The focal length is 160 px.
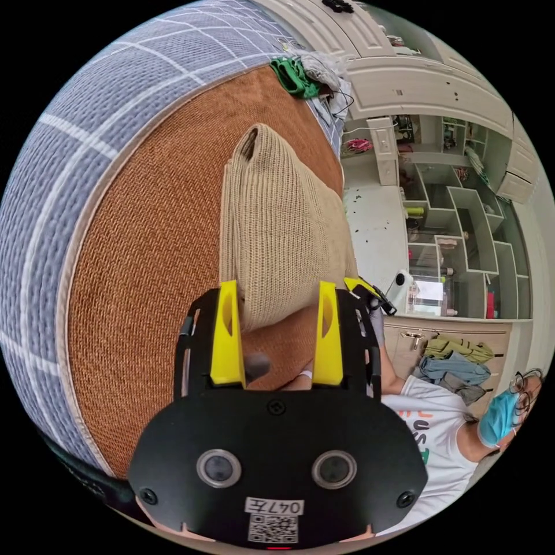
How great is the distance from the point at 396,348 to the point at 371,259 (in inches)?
49.53

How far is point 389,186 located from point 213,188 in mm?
2866

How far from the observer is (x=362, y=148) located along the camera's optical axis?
1.30m

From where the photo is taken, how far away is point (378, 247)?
190.9 cm

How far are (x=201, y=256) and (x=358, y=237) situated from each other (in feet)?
7.60

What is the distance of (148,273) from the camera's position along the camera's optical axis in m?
0.17

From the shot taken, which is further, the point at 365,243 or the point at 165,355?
the point at 365,243

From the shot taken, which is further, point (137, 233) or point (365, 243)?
point (365, 243)

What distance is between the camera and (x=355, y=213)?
219.6 centimetres

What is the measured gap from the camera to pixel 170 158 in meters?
0.16

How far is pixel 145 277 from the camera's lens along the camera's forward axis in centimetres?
16.2

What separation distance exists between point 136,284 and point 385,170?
9.084ft

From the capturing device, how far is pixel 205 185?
0.22 meters

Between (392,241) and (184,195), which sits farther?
(392,241)

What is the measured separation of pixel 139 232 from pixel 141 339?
5.25 inches

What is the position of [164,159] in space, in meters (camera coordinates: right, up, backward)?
(-0.164, 0.177, -0.156)

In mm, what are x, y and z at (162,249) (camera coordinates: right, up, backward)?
(-153, 44, -178)

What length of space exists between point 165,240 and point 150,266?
0.131 ft

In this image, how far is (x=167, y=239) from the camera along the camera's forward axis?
18.4 cm

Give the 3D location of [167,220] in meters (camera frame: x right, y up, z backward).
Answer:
(-0.151, 0.085, -0.180)

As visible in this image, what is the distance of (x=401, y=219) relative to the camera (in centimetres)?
179.1
